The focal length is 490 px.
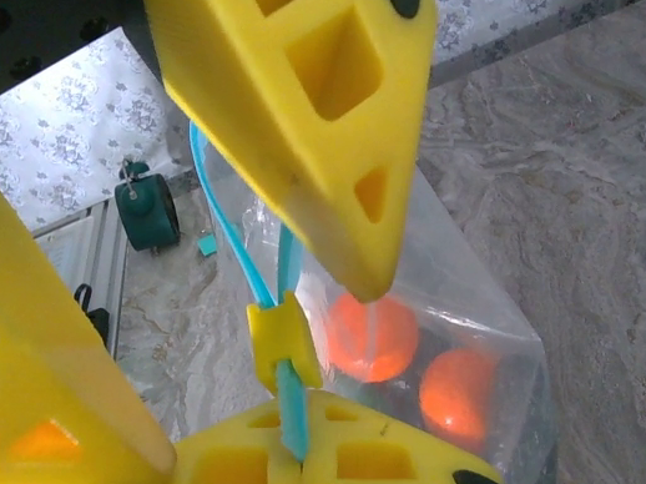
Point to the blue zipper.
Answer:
(223, 227)

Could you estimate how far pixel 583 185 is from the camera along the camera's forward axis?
451 millimetres

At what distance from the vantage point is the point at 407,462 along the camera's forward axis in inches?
2.73

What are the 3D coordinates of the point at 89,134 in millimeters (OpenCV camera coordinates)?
(-309, -143, 624)

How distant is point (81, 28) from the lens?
9.4 cm

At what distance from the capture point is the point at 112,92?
0.59 metres

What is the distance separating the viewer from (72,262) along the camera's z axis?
0.64m

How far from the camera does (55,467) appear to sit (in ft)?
0.16

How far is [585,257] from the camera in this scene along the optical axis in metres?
0.41

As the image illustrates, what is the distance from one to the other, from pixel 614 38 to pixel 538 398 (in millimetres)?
437

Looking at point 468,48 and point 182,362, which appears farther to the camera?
point 468,48

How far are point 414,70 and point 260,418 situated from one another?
59mm

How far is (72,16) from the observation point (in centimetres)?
8.9

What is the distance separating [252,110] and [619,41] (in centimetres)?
63.3

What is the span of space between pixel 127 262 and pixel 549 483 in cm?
49.7

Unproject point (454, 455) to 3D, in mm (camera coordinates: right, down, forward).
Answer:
(18, 29, 68)

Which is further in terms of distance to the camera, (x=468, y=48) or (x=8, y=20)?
(x=468, y=48)
